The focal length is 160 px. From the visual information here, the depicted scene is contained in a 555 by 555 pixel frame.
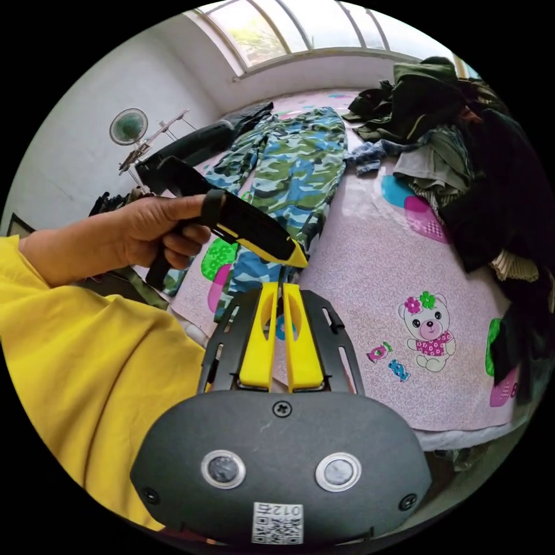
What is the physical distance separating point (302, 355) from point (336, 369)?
16mm

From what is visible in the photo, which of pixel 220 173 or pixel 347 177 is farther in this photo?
pixel 220 173

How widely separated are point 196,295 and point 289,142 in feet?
2.18

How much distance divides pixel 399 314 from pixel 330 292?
5.30 inches

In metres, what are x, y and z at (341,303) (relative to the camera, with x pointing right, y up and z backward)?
(0.113, -0.038, -0.277)

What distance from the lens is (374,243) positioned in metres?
0.29

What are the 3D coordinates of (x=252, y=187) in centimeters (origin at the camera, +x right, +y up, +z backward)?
(-8.4, 29.6, -45.4)

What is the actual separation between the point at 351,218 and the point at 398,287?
0.599 ft

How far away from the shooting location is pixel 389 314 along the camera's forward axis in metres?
0.24

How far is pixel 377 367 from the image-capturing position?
21.8cm

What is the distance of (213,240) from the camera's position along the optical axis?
0.42 meters

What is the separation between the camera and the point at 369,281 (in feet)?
0.90

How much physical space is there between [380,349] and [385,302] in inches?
3.31

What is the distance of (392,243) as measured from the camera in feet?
0.92

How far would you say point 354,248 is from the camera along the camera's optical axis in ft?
1.00

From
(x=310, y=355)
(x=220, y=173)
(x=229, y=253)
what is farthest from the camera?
(x=220, y=173)

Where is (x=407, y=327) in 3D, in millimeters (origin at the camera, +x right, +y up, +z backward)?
(225, -79, -222)

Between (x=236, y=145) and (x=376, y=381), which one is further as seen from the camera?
(x=236, y=145)

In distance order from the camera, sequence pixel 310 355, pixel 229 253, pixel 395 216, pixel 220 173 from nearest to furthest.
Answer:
1. pixel 310 355
2. pixel 395 216
3. pixel 229 253
4. pixel 220 173

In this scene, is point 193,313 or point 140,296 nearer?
point 193,313

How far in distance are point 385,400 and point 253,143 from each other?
94.5 cm

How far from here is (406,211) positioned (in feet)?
0.94

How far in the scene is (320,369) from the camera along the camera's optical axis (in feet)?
0.21
